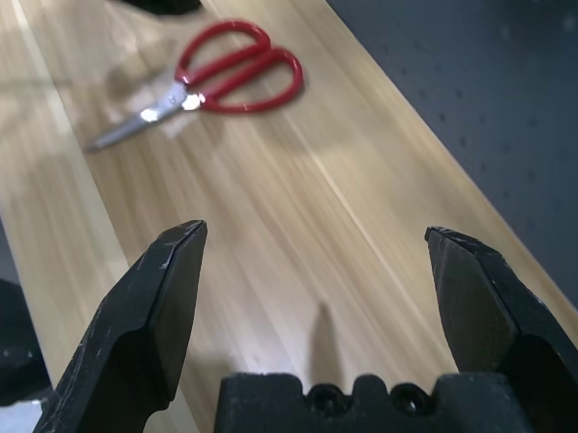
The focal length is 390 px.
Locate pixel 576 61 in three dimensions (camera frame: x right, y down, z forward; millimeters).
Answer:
(145, -78, 195)

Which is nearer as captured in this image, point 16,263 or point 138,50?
point 16,263

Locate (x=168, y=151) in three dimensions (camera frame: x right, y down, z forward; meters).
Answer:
(-0.081, -0.044, 0.258)

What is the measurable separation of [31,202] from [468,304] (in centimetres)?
24.1

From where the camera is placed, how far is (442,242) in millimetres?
115

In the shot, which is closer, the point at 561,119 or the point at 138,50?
the point at 561,119

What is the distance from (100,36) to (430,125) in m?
0.26

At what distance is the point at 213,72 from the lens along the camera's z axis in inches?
11.33

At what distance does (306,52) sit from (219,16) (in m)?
0.08

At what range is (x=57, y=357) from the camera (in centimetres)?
19.3

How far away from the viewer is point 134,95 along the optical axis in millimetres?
274

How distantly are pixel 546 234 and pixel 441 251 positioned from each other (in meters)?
0.17

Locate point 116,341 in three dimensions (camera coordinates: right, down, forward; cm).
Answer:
(-3.4, 2.5, 7.6)

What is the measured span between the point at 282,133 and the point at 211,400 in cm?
17.6

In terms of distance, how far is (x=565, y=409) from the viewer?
7.0cm

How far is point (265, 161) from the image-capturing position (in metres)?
0.26

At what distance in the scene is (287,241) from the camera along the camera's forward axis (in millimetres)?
239

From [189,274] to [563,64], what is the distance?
0.21 meters

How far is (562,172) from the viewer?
0.22 metres

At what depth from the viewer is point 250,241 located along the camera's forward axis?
236 mm
